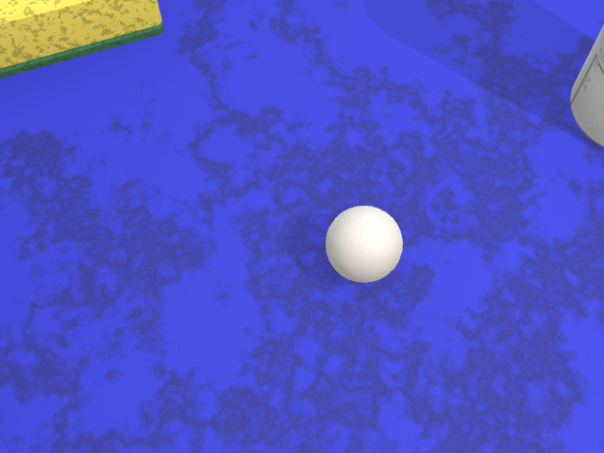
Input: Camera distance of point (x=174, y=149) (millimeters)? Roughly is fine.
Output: Roughly 363 mm
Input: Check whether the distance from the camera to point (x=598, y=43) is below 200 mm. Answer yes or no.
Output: No
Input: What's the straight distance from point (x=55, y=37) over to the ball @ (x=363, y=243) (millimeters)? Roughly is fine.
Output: Roughly 181 mm
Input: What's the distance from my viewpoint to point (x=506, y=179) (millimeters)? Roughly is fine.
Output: Roughly 354 mm
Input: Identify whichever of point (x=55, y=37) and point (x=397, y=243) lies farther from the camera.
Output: Point (x=55, y=37)
